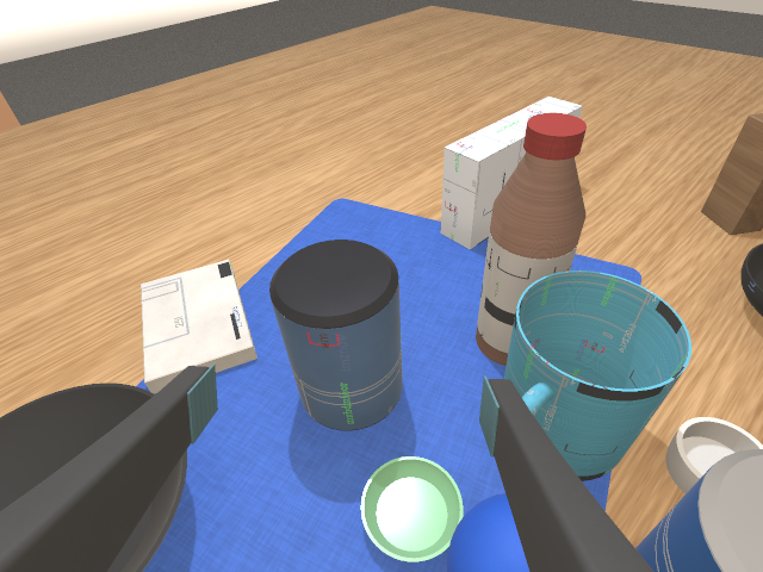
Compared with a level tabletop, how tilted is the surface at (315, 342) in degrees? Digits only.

90

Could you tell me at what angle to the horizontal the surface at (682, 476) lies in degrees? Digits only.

86

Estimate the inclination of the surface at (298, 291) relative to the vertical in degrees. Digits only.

90

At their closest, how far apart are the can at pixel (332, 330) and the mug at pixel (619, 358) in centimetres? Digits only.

7

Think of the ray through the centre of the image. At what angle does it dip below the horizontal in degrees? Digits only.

42

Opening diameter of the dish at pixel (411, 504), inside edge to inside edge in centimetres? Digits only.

5

